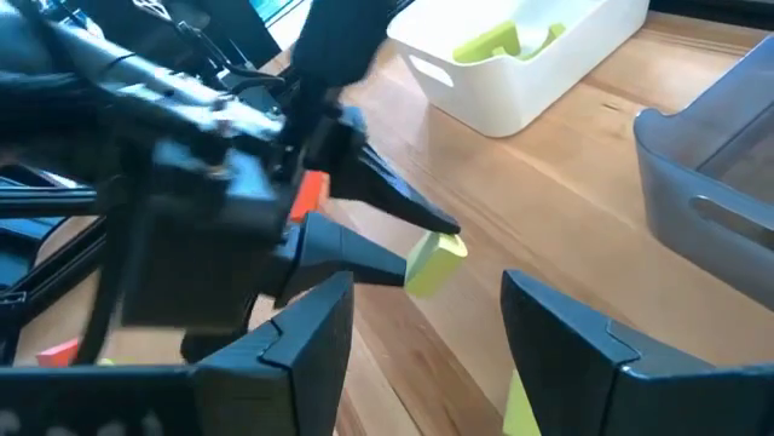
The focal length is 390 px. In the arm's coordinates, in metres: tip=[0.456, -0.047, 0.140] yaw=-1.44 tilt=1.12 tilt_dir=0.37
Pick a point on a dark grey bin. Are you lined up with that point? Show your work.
Dark grey bin: pixel (705, 147)
Spot straight below the gripper: (533, 413)
Error right in the picture ≈ 0.137 m
Error up in the picture ≈ 0.133 m
Picture right, in the arm's axes = (cos(yaw), sin(yaw)) = (cos(-1.44), sin(-1.44)) = (0.130, -0.991)
Picture up, in the arm's axes = (-sin(yaw), cos(yaw)) = (0.991, 0.130)
Move = error right × picture right + error up × picture up = 0.137 × (0.130, -0.991) + 0.133 × (0.991, 0.130) = (0.150, -0.118) m
Goal = tip + move = (0.456, -0.047) + (0.150, -0.118) = (0.606, -0.165) m
Length of the move = √(0.150² + (-0.118)²) = 0.191 m
Lined up (within 0.02 m)? 0.191 ≥ 0.02, so no
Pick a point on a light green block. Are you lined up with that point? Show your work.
Light green block: pixel (437, 254)
Spot straight below the gripper: (533, 413)
Error right in the picture ≈ -0.017 m
Error up in the picture ≈ 0.051 m
Picture right, in the arm's axes = (cos(yaw), sin(yaw)) = (cos(-1.44), sin(-1.44)) = (0.130, -0.991)
Picture up, in the arm's axes = (-sin(yaw), cos(yaw)) = (0.991, 0.130)
Move = error right × picture right + error up × picture up = -0.017 × (0.130, -0.991) + 0.051 × (0.991, 0.130) = (0.048, 0.023) m
Goal = tip + move = (0.456, -0.047) + (0.048, 0.023) = (0.504, -0.024) m
Length of the move = √(0.048² + 0.023²) = 0.053 m
Lined up (within 0.02 m)? 0.053 ≥ 0.02, so no
